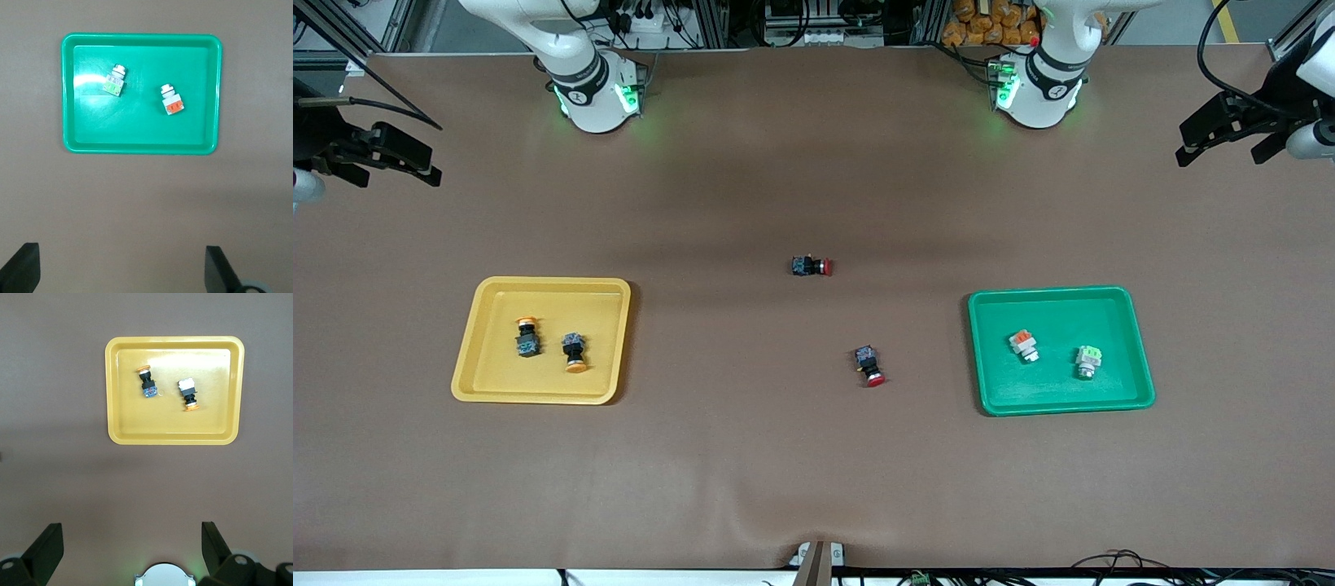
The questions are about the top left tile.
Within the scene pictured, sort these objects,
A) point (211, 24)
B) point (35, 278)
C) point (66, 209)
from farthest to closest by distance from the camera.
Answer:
point (66, 209)
point (211, 24)
point (35, 278)

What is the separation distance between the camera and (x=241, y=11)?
2.008ft

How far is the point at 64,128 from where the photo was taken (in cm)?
61.3

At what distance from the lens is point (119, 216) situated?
66.1 cm

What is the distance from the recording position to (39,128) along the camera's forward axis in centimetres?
62.9

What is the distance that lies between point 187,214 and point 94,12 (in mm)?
496

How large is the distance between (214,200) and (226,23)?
0.394 m

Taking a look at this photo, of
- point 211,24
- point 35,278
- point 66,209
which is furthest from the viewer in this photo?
point 66,209

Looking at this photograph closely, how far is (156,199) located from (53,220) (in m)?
0.250

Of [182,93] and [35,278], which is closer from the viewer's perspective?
[35,278]

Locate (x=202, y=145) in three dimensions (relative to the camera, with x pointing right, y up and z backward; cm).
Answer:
(12.5, 0.1, -63.5)

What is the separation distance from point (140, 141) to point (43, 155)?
223 mm

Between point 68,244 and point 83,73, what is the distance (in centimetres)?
40.1

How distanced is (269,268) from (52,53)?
28.28 inches

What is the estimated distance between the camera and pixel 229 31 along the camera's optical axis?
0.617 metres

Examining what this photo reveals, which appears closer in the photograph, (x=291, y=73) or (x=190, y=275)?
(x=291, y=73)

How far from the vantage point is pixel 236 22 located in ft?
2.017

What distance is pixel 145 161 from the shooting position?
646mm

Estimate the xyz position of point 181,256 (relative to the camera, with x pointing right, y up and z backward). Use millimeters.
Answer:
(87, -268, -678)

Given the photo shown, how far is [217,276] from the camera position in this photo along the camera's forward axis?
0.408ft

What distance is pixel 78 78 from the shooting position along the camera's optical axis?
0.618 metres

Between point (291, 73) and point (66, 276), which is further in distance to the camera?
point (66, 276)

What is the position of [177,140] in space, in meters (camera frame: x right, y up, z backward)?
(0.070, 0.013, -0.643)
